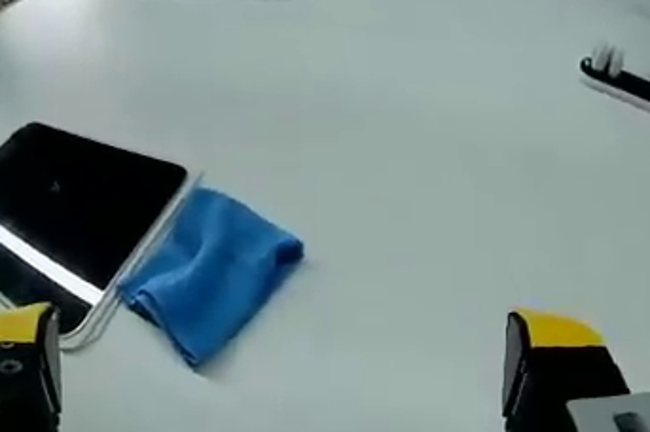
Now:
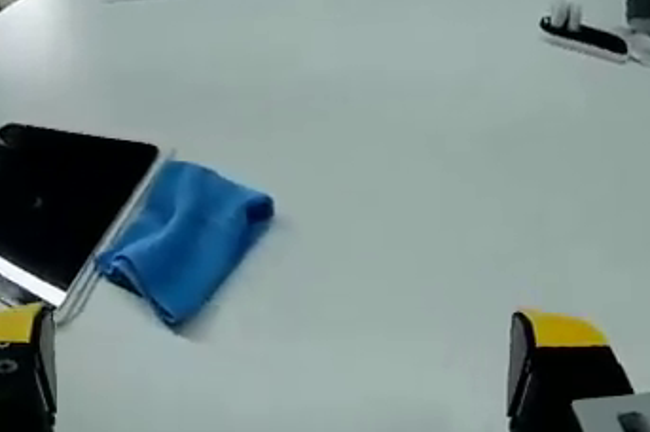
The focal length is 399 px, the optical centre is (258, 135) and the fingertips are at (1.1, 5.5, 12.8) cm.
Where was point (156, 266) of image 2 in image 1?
[180, 303]
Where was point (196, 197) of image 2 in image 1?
[225, 232]
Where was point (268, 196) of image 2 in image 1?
[299, 239]
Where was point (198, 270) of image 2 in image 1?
[222, 308]
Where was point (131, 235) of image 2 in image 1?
[156, 266]
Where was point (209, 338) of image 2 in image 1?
[228, 378]
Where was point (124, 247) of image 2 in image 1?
[147, 279]
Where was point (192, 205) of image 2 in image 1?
[220, 240]
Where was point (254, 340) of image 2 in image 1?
[273, 381]
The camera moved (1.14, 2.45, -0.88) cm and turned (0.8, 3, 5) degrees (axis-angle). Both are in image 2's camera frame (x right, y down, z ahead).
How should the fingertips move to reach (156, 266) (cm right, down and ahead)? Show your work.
In image 1: (180, 303)
Lens distortion: too large to triangulate
Depth by eye ≈ 20.0 cm
Right of the camera ≈ -5.4 cm
Down from the camera ≈ 7.0 cm
Offset = (right, down, depth) − fingertips = (-5.4, 7.0, 20.0) − (1.1, 5.5, 12.8) = (-6.5, 1.5, 7.2) cm
Between the fingers? no
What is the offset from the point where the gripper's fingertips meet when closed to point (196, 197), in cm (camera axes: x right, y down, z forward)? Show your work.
In image 1: (225, 232)
Lens distortion: small
Corrected for the turn = (225, 232) rotated by (-0.8, -3, -5) degrees = (213, 242)
Shift in y = 242 − 197 = 45 px
Pixels from centre = 242 − 135 = 107 px
Depth = (focal length × move down − pixels from centre × move ahead) / shift = (399 × 2.45 − 107 × (-0.88)) / 45 = (977.55 − (-94.16)) / 45 = 1071.71 / 45 = 23.8 cm
Right of the camera = (x − centre x) × depth / focal length = (196 − 258) × 23.8 / 399 = -3.7 cm
Down from the camera = (y − centre y) × depth / focal length = (197 − 135) × 23.8 / 399 = 3.7 cm
Offset = (right, down, depth) − fingertips = (-3.7, 3.7, 23.8) − (1.1, 5.5, 12.8) = (-4.8, -1.8, 11.0) cm
Between the fingers? no
